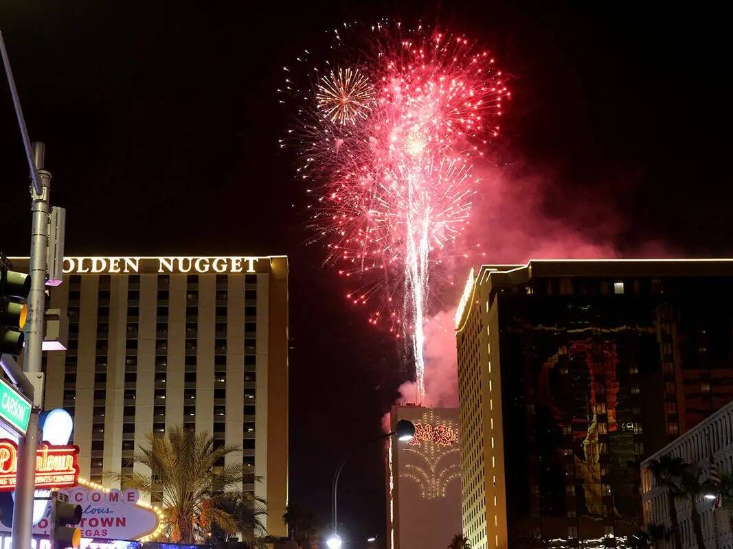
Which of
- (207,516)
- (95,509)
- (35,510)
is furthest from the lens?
(207,516)

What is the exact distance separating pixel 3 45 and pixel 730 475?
59697 mm

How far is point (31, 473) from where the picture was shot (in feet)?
50.1

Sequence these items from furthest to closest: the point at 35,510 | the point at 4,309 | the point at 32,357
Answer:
the point at 35,510, the point at 32,357, the point at 4,309

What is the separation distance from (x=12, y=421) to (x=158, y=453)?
42.4 metres

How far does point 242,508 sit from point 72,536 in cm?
4822

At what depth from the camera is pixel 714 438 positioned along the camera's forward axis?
227ft

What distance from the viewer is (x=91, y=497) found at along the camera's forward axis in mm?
31647

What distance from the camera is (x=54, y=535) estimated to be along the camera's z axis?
50.8 feet

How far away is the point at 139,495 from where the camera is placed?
3277cm

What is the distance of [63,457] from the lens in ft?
58.5

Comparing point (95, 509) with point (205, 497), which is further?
point (205, 497)

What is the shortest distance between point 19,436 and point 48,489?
305 cm

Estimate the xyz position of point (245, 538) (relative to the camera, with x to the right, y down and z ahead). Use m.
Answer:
(-6.62, 14.46, 58.27)

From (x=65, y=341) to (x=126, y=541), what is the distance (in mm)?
17411

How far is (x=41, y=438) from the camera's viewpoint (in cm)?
1782

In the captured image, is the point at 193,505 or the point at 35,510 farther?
the point at 193,505

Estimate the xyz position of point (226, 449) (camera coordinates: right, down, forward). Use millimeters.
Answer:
(-8015, 10039, 60913)

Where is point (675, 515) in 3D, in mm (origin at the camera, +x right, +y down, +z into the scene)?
(21808, 16985, 74745)

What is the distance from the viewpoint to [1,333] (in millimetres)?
13094

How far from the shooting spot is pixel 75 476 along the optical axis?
58.5 feet

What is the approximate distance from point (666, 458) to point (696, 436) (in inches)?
101

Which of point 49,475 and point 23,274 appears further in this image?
point 49,475
